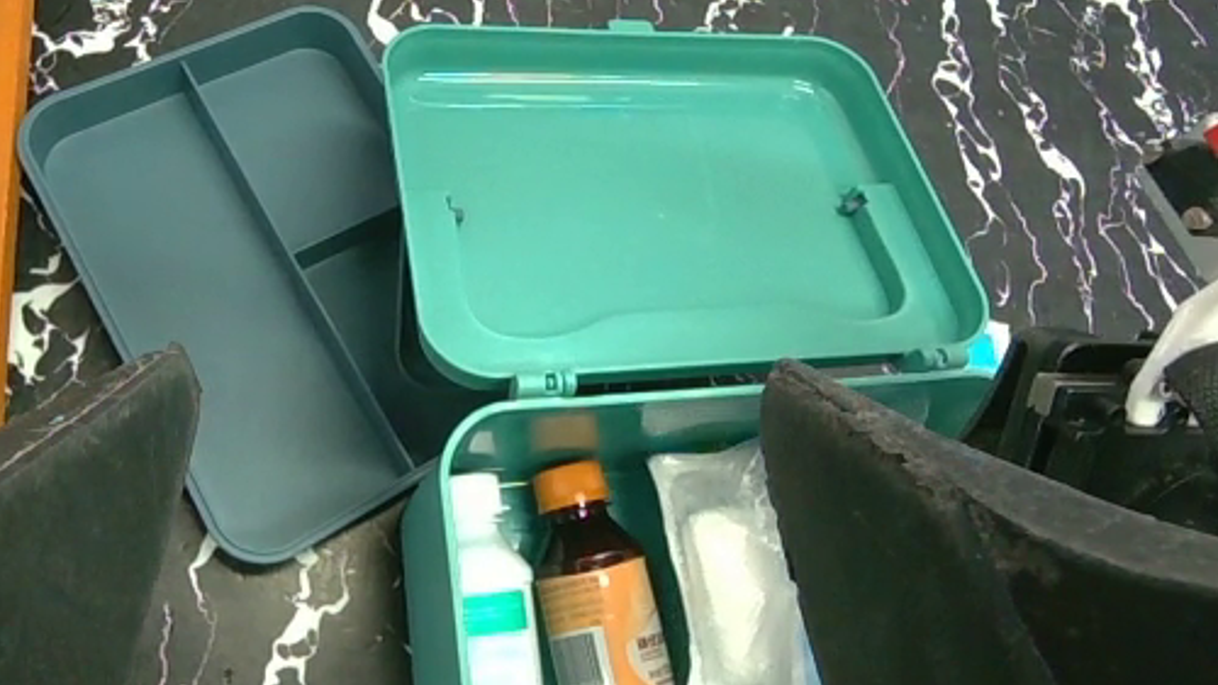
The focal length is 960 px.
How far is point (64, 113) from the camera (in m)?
0.408
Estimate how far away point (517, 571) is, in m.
0.354
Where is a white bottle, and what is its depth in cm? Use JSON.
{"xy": [503, 637], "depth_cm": 34.0}
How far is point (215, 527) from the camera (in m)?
0.367
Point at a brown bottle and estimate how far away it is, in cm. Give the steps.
Location: (595, 613)
Opposite edges: (540, 612), (652, 585)
Apparent size = sqrt((652 - 540)**2 + (612 - 585)**2) = 115 px
True size ~ 4.3 cm
Distance from the camera = focal length * true size / apparent size = 960 * 4.3 / 115 = 35.9 cm
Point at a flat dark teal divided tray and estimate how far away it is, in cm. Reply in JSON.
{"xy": [210, 259], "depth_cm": 41.1}
